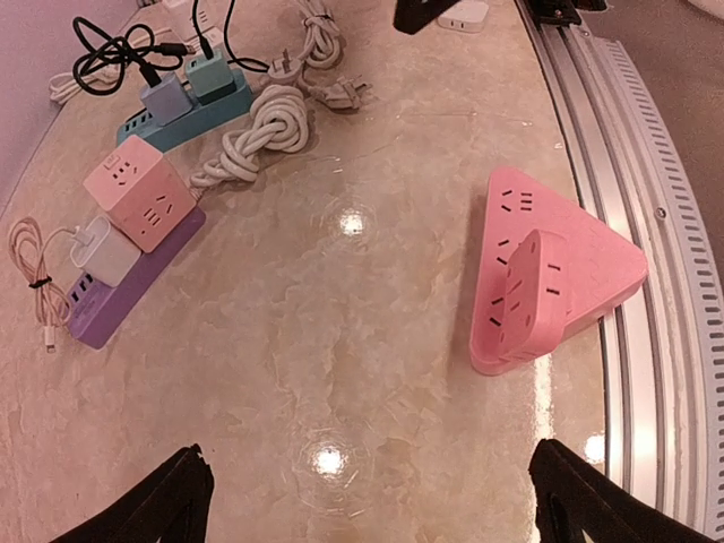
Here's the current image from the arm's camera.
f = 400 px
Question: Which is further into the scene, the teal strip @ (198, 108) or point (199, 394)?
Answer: My answer is the teal strip @ (198, 108).

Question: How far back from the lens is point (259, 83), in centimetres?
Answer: Around 39.3 centimetres.

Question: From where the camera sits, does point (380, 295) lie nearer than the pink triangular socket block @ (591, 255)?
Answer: No.

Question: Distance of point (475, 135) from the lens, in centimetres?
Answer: I'd say 33.7 centimetres.

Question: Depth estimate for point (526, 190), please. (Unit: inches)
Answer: Looks like 10.4 inches.

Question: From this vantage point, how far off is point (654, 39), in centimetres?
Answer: I'd say 38.7 centimetres.

